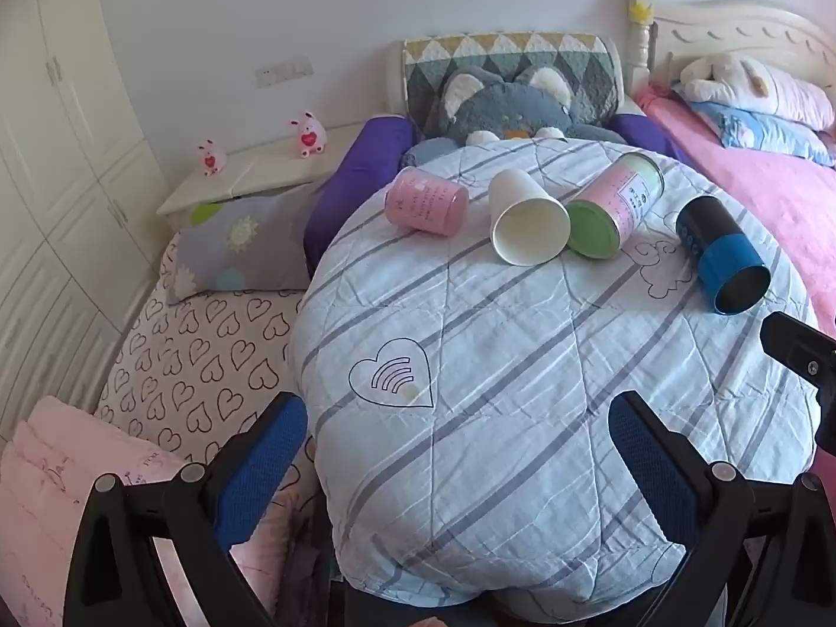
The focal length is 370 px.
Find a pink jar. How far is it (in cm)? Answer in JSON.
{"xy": [422, 200], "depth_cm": 35.1}
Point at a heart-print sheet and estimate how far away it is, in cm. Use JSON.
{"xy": [198, 366], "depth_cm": 81.5}
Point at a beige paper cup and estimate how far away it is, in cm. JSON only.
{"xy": [530, 227], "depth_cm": 32.5}
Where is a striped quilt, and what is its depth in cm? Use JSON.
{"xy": [461, 380], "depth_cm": 26.3}
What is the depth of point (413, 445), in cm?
23.2
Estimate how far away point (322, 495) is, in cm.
62.6
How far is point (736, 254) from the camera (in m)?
0.24
